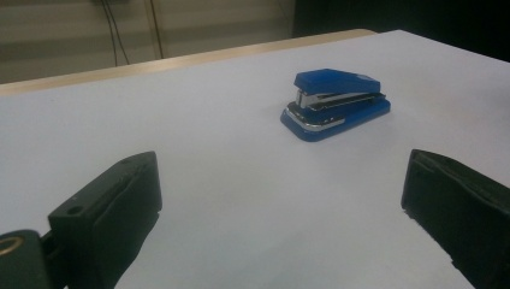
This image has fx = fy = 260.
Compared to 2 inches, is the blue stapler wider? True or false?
True
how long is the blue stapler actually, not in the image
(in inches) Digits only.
4.6
